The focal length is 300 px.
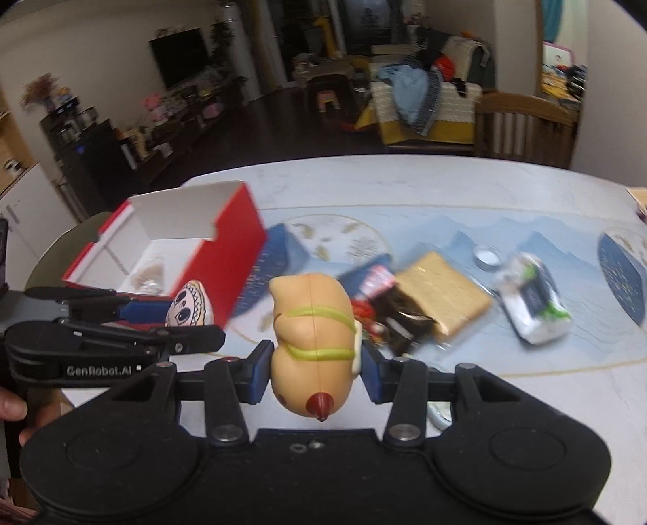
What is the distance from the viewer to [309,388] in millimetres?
117

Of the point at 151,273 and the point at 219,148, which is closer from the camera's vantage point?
the point at 151,273

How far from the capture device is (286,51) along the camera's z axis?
3771 millimetres

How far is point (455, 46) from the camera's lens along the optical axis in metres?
1.501

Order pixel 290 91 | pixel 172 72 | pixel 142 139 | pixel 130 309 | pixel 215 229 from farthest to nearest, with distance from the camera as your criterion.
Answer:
pixel 290 91 > pixel 172 72 > pixel 142 139 > pixel 215 229 > pixel 130 309

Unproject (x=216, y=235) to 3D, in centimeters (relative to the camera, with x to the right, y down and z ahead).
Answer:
(-12.4, -5.0, 35.2)

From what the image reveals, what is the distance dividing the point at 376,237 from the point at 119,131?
2.797m

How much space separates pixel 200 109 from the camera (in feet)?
9.967

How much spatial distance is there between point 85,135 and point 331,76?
8.191 feet

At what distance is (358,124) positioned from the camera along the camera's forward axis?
1.892 meters

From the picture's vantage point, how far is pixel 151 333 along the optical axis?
14.2cm

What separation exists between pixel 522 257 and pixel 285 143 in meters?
2.573

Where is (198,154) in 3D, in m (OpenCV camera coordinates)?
(-1.268, -1.304, 2.843)

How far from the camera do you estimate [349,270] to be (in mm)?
403

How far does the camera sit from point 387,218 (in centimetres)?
46.0

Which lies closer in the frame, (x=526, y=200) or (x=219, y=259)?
(x=219, y=259)

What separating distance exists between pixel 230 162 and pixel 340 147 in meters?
0.999

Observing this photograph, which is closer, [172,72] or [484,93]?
[484,93]

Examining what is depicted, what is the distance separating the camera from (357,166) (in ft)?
1.923

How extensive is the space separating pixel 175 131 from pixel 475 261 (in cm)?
315.1

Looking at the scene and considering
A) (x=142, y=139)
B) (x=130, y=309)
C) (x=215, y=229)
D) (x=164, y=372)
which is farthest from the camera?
(x=142, y=139)

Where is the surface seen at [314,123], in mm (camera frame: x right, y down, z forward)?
(-37, -1529, 2745)

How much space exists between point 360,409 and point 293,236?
11.35 inches
